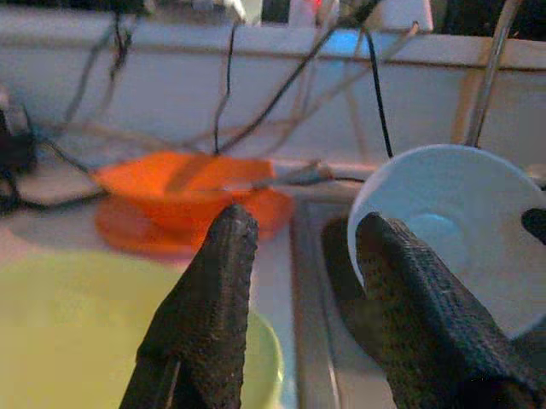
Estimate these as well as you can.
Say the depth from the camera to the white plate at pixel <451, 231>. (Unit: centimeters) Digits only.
33.2
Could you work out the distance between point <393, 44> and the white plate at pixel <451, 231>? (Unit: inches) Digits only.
11.8
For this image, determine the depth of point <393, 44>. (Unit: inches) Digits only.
19.1
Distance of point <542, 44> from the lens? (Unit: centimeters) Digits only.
47.3
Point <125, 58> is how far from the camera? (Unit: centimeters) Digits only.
51.3
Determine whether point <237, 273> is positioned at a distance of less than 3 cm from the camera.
No.
